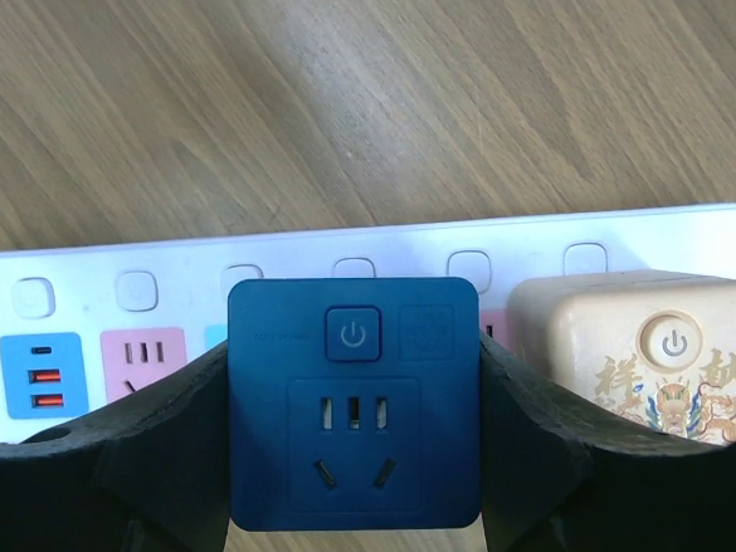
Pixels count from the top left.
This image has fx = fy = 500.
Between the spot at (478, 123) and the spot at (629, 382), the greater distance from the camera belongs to the spot at (478, 123).
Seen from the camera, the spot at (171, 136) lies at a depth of 214 mm.
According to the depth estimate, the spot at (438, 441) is 113 mm from the camera.
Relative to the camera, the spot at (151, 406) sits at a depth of 90 mm.
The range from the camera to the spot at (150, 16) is 210 mm.
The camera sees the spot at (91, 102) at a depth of 215 mm.
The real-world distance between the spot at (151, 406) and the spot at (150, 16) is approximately 186 mm.
